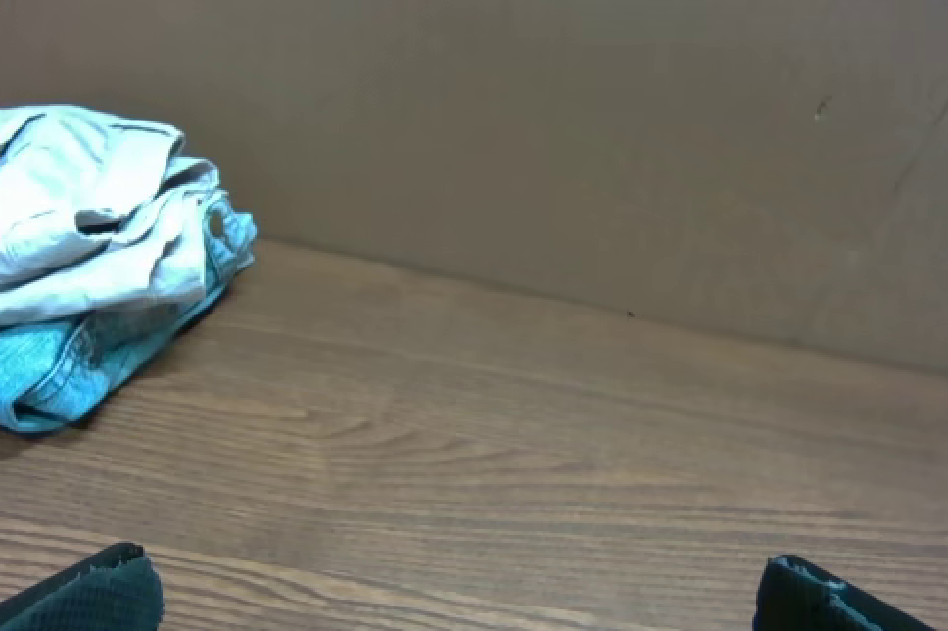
How much distance separates the camera from the sky-blue garment seen at <18, 379>? Measure in centimetres.
=> The camera is 30.3 cm from the sky-blue garment seen at <18, 379>.
Is the sky-blue garment seen at <18, 379> on the left or right of the gripper as seen in the photo?
=> Confirmed: left.
Work out how far left or right the cloth seen at <10, 212> is from the claw. Measure in centimetres.
=> Roughly 26.0 cm to the left.
Along the approach axis only, how far from the fingertips to the cloth seen at <10, 212>? Measure in centimetres.
=> 29.3 cm more.
